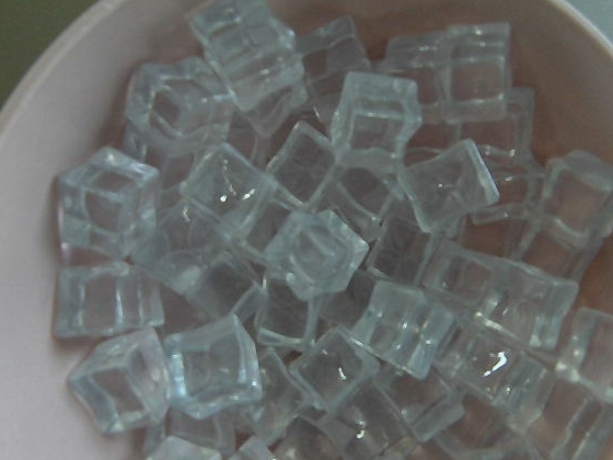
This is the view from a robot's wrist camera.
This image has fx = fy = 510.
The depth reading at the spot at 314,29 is six inches.
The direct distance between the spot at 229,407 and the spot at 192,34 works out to five inches.
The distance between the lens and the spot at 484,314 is seven inches.
